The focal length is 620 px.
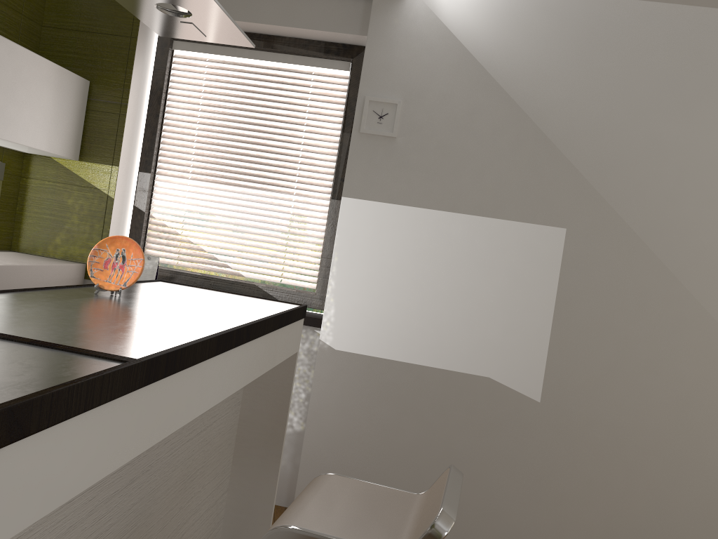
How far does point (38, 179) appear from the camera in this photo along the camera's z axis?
11.2 ft

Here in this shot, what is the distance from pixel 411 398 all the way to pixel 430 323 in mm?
387

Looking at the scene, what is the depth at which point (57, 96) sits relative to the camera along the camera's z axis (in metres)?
3.10

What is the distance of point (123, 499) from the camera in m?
1.65

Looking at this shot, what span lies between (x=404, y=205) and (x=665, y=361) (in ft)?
4.68

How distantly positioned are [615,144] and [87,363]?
2607 mm

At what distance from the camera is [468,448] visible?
304cm

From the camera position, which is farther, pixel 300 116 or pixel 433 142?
pixel 300 116

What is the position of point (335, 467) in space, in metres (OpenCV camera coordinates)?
(-0.12, 0.99, 3.12)

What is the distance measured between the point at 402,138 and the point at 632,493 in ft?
6.62

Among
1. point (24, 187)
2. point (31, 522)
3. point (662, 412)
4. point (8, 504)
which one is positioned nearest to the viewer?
point (8, 504)

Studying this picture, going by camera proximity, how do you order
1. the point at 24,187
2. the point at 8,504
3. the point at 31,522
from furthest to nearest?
1. the point at 24,187
2. the point at 31,522
3. the point at 8,504

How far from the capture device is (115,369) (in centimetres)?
106

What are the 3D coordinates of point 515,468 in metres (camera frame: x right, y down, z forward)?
(0.76, 0.96, 3.01)

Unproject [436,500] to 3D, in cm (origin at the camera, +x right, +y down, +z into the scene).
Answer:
(19, 57, 153)

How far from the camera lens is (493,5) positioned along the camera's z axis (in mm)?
2990

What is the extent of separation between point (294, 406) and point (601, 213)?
1807 mm

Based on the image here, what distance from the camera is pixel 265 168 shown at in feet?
11.4

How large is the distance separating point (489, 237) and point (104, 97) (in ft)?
7.15

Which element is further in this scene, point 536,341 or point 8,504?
point 536,341

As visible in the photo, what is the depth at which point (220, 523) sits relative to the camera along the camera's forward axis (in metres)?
2.60

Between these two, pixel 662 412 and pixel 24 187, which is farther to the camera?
pixel 24 187

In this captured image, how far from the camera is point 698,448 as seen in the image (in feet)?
9.52
